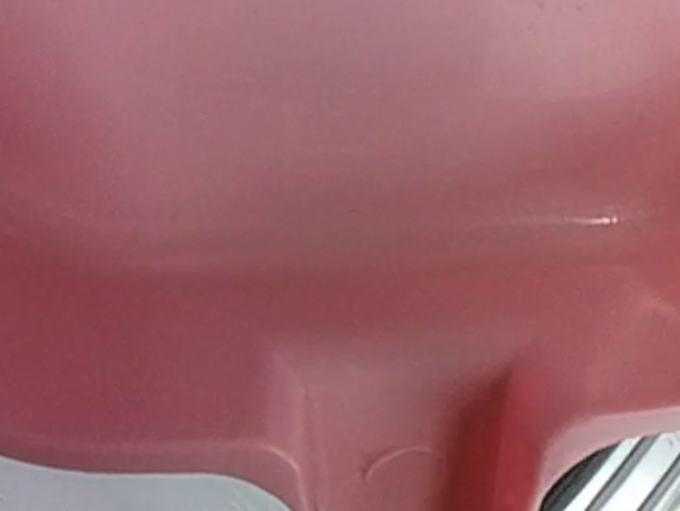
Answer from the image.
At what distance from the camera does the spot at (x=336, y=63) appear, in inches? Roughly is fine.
The spot at (x=336, y=63) sits about 3 in away.
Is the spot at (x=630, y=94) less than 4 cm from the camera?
no
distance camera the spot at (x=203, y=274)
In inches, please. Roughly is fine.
It's 3 in away.
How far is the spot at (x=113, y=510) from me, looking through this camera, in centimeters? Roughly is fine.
Maybe 32 cm.
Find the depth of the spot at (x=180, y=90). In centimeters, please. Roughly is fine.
Estimated at 7 cm.
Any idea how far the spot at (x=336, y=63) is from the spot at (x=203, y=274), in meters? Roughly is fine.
Best guess: 0.03 m.
